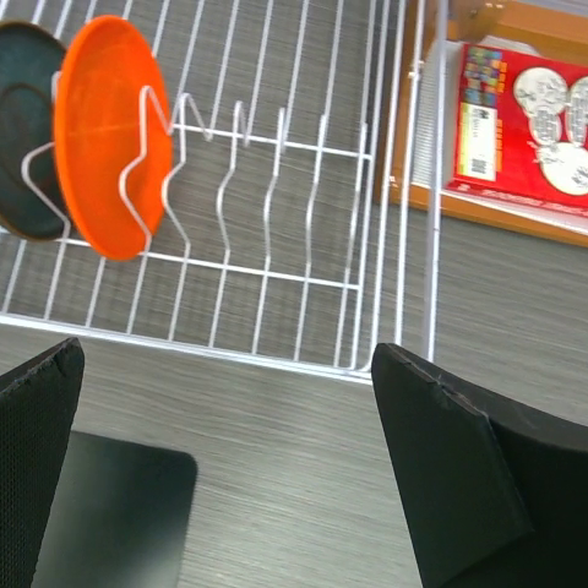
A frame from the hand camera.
Bucketing x into two bins where bin 0 is the left half, which does the part of the round dark teal plate @ (4, 92) fall in, column 0 or column 1? Return JSON.
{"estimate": "column 0"}
Moving sideways, through which edge could the orange plate @ (110, 64) leave the frame after the shorter trip: right or left? Return JSON.
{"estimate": "left"}
